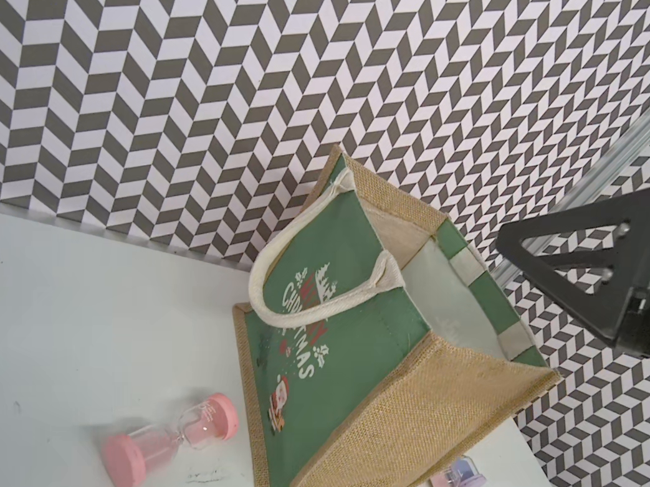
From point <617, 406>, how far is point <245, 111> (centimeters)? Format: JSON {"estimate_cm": 72.3}
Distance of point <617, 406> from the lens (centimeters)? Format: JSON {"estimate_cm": 66.9}
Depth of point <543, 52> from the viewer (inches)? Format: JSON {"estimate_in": 23.0}
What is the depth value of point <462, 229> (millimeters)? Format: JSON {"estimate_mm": 742}
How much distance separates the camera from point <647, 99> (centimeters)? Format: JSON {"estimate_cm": 70.7}
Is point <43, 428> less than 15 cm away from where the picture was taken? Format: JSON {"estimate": false}
